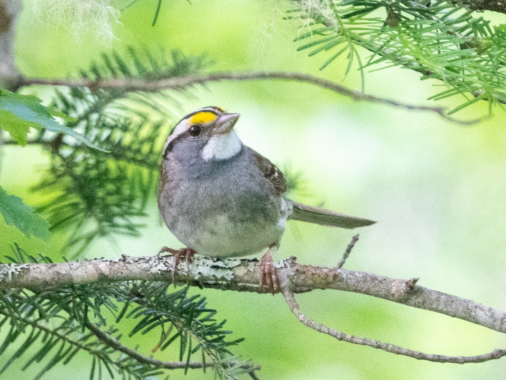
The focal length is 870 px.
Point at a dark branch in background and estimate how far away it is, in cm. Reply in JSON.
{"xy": [237, 75], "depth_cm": 41.6}
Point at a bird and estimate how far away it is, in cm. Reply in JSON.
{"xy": [228, 195], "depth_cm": 43.6}
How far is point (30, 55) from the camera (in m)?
0.478
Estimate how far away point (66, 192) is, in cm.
42.9
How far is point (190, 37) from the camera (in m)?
0.502
